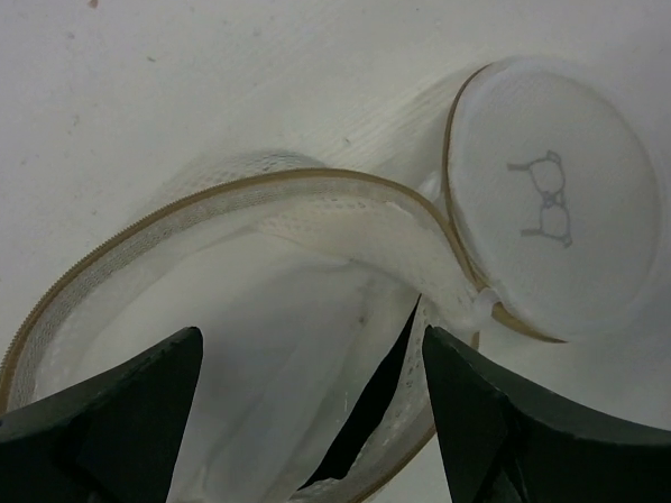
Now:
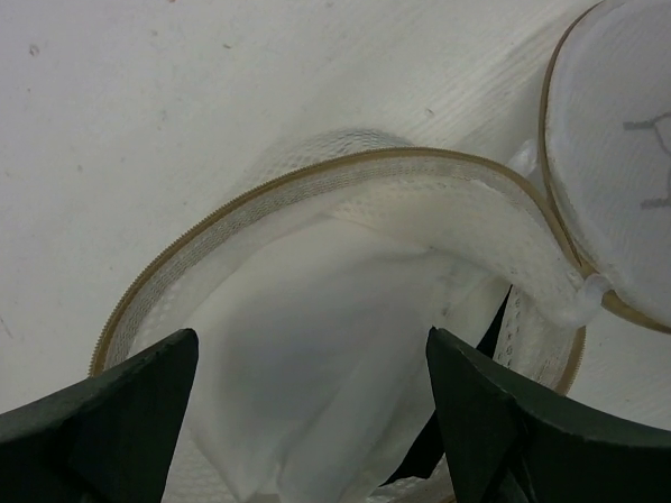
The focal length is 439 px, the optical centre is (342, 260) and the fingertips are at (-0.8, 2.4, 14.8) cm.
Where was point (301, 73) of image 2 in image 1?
[226, 94]
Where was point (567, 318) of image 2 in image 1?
[465, 324]
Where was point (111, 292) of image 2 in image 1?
out of view
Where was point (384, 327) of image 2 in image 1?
[307, 333]
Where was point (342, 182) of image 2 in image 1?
[272, 196]
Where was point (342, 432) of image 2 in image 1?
[268, 434]
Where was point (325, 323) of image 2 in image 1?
[252, 329]
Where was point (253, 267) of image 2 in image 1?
[179, 274]
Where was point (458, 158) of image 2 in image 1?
[376, 182]
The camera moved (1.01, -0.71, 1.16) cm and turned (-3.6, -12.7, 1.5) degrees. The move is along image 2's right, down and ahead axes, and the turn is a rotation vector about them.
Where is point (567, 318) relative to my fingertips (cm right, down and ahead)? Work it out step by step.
Same point in image 1: (465, 324)
Lens distortion: small
With the camera's turn undone = (465, 324) rotated by (3.6, 12.7, -1.5) degrees = (579, 296)
Shift in y = 296 − 318 = -22 px
Pixels from centre = 296 − 260 = 36 px
Depth = (focal length × move down − pixels from centre × move ahead) ÷ shift = (439 × (-0.71) − 36 × 1.16) ÷ (-22) = (-311.69 − 41.76) ÷ (-22) = -353.45 ÷ (-22) = 16.1 cm
Right of the camera = (x − centre x) × depth ÷ focal length = (567 − 342) × 16.1 ÷ 439 = 8.3 cm
Down from the camera = (y − centre y) × depth ÷ focal length = (318 − 260) × 16.1 ÷ 439 = 2.1 cm
Offset = (right, down, depth) − fingertips = (8.3, 2.1, 16.1) − (-0.8, 2.4, 14.8) = (9.1, -0.3, 1.3) cm
If I closed now, would that point be between the fingertips? no
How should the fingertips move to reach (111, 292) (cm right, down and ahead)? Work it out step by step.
Same point in image 1: out of view, so can't triangulate
Estimated depth ≈ 30.8 cm
Right of the camera ≈ -16.4 cm
Down from the camera ≈ 2.2 cm
Offset = (right, down, depth) − fingertips = (-16.4, 2.2, 30.8) − (-0.8, 2.4, 14.8) = (-15.6, -0.2, 16.0) cm
If I closed now, would that point be between the fingertips? no
